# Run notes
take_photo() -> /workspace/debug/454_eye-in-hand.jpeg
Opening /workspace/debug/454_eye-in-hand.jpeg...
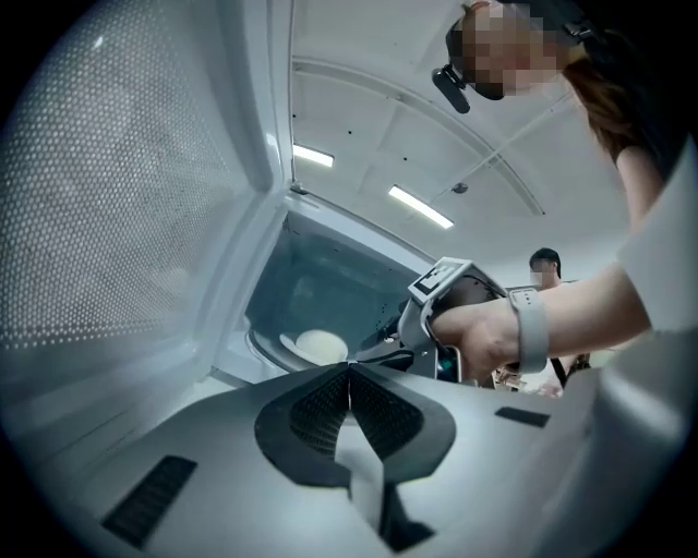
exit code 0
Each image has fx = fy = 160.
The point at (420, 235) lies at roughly 4241 mm from the camera.
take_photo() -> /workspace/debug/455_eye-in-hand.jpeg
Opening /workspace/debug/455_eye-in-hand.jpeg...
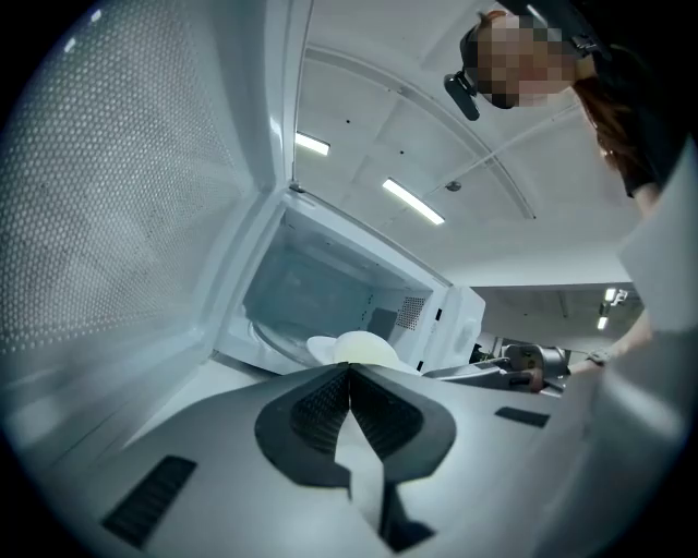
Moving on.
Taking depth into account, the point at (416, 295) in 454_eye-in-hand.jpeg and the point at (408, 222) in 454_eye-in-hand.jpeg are 4332 mm apart.
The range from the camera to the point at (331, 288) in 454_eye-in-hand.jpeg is 456 mm.
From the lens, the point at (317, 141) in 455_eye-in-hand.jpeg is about 2027 mm away.
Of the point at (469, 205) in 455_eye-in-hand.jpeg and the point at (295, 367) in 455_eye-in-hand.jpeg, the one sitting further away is the point at (469, 205) in 455_eye-in-hand.jpeg.
